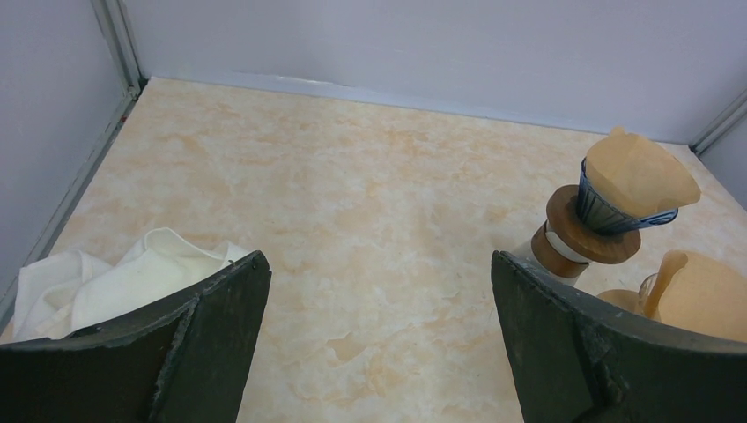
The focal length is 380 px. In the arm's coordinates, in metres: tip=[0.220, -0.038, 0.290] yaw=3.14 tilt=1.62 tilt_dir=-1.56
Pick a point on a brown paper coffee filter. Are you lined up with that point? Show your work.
Brown paper coffee filter: pixel (641, 180)
Spot straight below the gripper: below the picture
Error right in the picture ≈ 0.253 m
Error up in the picture ≈ 0.167 m
Picture right, in the arm's axes = (cos(yaw), sin(yaw)) = (cos(3.14), sin(3.14)) = (-1.000, 0.002)
Picture up, in the arm's axes = (-sin(yaw), cos(yaw)) = (-0.002, -1.000)
Move = error right × picture right + error up × picture up = 0.253 × (-1.000, 0.002) + 0.167 × (-0.002, -1.000) = (-0.253, -0.166) m
Target = tip + move = (0.220, -0.038) + (-0.253, -0.166) = (-0.033, -0.204) m
Distance to move = √((-0.253)² + (-0.166)²) = 0.303 m
Lined up (within 0.02 m)? 0.303 ≥ 0.02, so no
